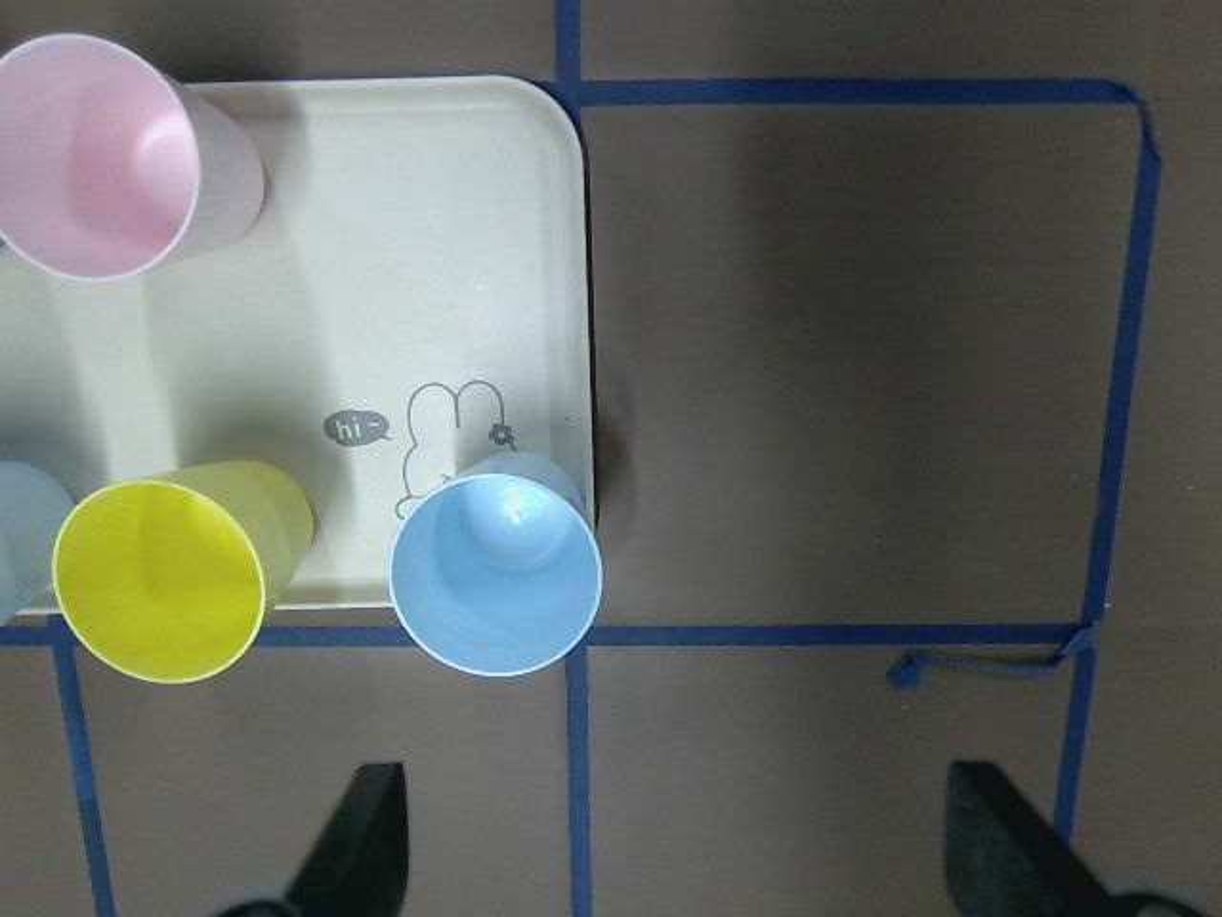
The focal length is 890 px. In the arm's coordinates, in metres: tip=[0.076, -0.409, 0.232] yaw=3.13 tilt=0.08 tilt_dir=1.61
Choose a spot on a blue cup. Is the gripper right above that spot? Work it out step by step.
Blue cup: at (497, 574)
Where the gripper would land: (644, 488)
Offset right in the image ≈ -0.067 m
Offset up in the image ≈ -0.035 m
Image right, in the arm's axes = (cos(yaw), sin(yaw)) = (cos(3.13), sin(3.13)) = (-1.000, 0.012)
Image up, in the arm's axes = (-sin(yaw), cos(yaw)) = (-0.012, -1.000)
Move = offset right * image right + offset up * image up = -0.067 * (-1.000, 0.012) + (-0.035) * (-0.012, -1.000) = (0.067, 0.034) m
Target = tip + move = (0.076, -0.409) + (0.067, 0.034) = (0.143, -0.375) m
Distance to move = sqrt(0.067^2 + 0.034^2) = 0.075 m
Lined up (within 0.02 m)? 0.075 >= 0.02, so no
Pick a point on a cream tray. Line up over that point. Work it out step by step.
Cream tray: at (459, 249)
Where the gripper would land: (644, 488)
Offset right in the image ≈ -0.076 m
Offset up in the image ≈ 0.106 m
Image right, in the arm's axes = (cos(yaw), sin(yaw)) = (cos(3.13), sin(3.13)) = (-1.000, 0.012)
Image up, in the arm's axes = (-sin(yaw), cos(yaw)) = (-0.012, -1.000)
Move = offset right * image right + offset up * image up = -0.076 * (-1.000, 0.012) + 0.106 * (-0.012, -1.000) = (0.075, -0.107) m
Target = tip + move = (0.076, -0.409) + (0.075, -0.107) = (0.151, -0.516) m
Distance to move = sqrt(0.075^2 + (-0.107)^2) = 0.131 m
Lined up before moving (within 0.02 m)? 0.131 >= 0.02, so no
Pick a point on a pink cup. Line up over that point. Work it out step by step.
Pink cup: at (96, 153)
Where the gripper would land: (644, 488)
Offset right in the image ≈ -0.206 m
Offset up in the image ≈ 0.144 m
Image right, in the arm's axes = (cos(yaw), sin(yaw)) = (cos(3.13), sin(3.13)) = (-1.000, 0.012)
Image up, in the arm's axes = (-sin(yaw), cos(yaw)) = (-0.012, -1.000)
Move = offset right * image right + offset up * image up = -0.206 * (-1.000, 0.012) + 0.144 * (-0.012, -1.000) = (0.204, -0.146) m
Target = tip + move = (0.076, -0.409) + (0.204, -0.146) = (0.280, -0.555) m
Distance to move = sqrt(0.204^2 + (-0.146)^2) = 0.251 m
Lined up before moving (within 0.02 m)? 0.251 >= 0.02, so no
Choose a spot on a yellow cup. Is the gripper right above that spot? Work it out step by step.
Yellow cup: at (163, 574)
Where the gripper would land: (644, 488)
Offset right in the image ≈ -0.197 m
Offset up in the image ≈ -0.021 m
Image right, in the arm's axes = (cos(yaw), sin(yaw)) = (cos(3.13), sin(3.13)) = (-1.000, 0.012)
Image up, in the arm's axes = (-sin(yaw), cos(yaw)) = (-0.012, -1.000)
Move = offset right * image right + offset up * image up = -0.197 * (-1.000, 0.012) + (-0.021) * (-0.012, -1.000) = (0.197, 0.019) m
Target = tip + move = (0.076, -0.409) + (0.197, 0.019) = (0.273, -0.390) m
Distance to move = sqrt(0.197^2 + 0.019^2) = 0.198 m
Lined up (within 0.02 m)? 0.198 >= 0.02, so no
